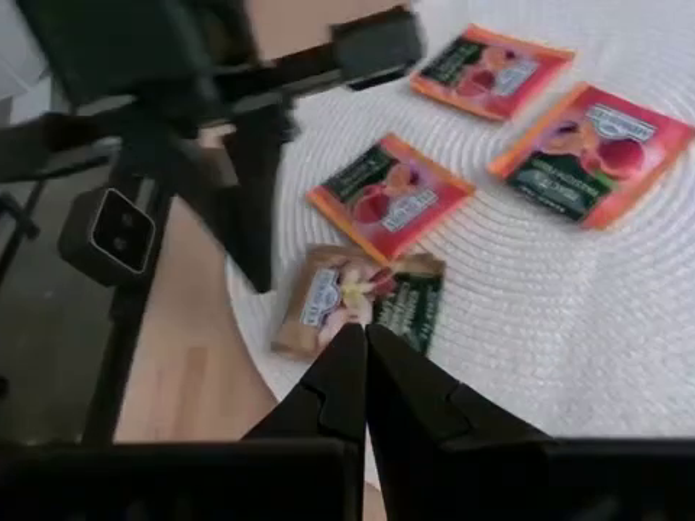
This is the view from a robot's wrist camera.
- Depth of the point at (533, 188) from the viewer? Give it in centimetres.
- about 23.7 cm
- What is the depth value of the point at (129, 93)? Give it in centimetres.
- about 16.2 cm
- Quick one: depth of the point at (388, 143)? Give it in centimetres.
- about 28.5 cm
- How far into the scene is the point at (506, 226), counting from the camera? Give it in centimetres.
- about 23.3 cm
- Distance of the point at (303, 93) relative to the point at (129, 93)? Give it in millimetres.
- about 67 mm
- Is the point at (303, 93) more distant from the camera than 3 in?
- yes
